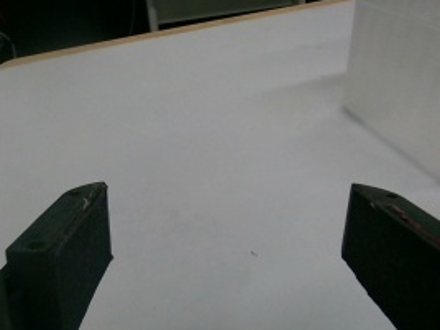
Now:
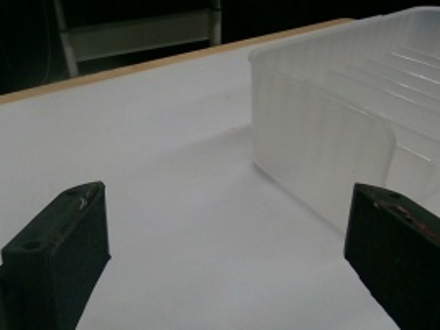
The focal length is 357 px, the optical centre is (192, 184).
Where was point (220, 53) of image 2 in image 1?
[313, 8]
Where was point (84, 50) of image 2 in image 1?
[167, 12]
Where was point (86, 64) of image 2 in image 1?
[167, 27]
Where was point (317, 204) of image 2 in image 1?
[405, 144]
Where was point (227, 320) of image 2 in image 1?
[310, 228]
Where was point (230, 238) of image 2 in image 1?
[316, 167]
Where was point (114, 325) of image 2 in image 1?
[212, 221]
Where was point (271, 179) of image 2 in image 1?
[359, 122]
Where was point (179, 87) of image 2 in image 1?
[271, 38]
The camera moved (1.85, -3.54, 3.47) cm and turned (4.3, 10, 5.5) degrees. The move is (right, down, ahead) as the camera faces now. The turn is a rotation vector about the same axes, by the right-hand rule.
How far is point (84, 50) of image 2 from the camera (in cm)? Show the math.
Same point in image 1: (167, 12)
Lens distortion: small
With the camera's turn undone = (167, 12) rotated by (-4.3, -10, -5.5) degrees = (90, 45)
Disparity in x = 90 − 84 = 6 px, too small to triangulate
Depth by eye ≈ 162.5 cm
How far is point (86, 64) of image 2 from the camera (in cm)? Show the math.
Same point in image 1: (167, 27)
Lens distortion: small
With the camera's turn undone = (167, 27) rotated by (-4.3, -10, -5.5) degrees = (91, 60)
Disparity in x = 91 − 86 = 5 px, too small to triangulate
Depth by eye ≈ 170.0 cm
